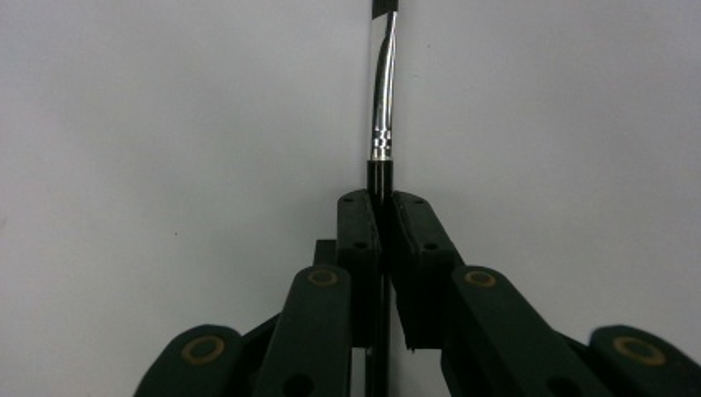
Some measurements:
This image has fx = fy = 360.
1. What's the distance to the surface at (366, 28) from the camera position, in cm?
10.5
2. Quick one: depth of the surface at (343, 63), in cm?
10.6
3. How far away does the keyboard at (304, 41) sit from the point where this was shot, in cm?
No keyboard visible
